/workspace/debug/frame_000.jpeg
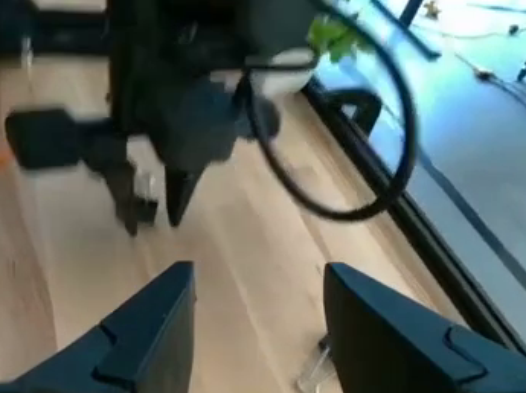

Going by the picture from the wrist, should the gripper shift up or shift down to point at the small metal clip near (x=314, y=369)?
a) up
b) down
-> b)
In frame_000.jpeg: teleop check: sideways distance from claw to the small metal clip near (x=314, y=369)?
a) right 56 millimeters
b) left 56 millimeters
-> a)
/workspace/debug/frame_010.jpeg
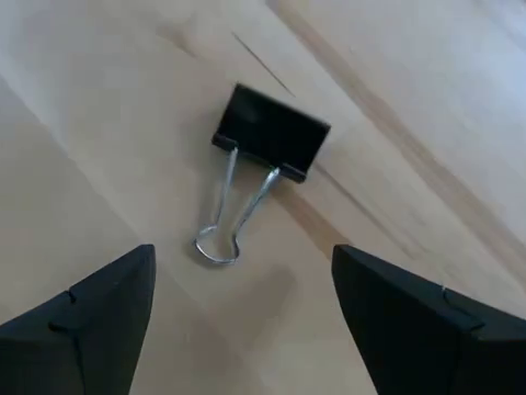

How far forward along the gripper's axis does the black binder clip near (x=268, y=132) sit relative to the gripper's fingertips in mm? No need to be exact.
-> 17 millimeters
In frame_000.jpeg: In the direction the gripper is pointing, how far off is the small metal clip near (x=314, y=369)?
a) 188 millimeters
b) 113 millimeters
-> a)
